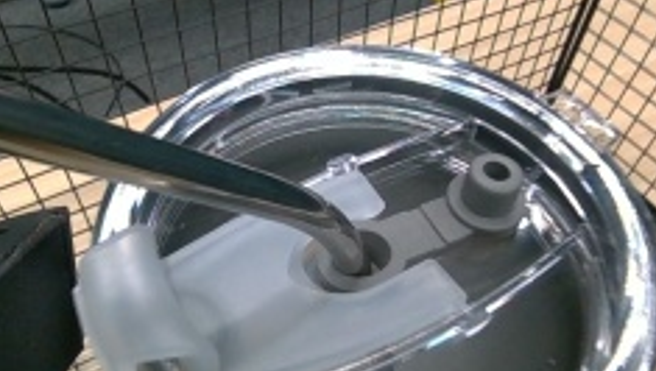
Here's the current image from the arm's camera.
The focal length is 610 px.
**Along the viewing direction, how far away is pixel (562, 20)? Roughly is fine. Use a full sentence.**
The distance between the lens and pixel (562, 20) is 437 mm.

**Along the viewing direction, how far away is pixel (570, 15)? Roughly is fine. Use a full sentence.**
The distance between the lens and pixel (570, 15) is 440 mm.

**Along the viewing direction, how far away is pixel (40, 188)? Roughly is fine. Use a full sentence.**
The distance between the lens and pixel (40, 188) is 331 mm.

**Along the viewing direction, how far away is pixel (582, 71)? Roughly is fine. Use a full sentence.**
The distance between the lens and pixel (582, 71) is 397 mm.

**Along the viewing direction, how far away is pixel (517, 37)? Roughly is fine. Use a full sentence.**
The distance between the lens and pixel (517, 37) is 423 mm.

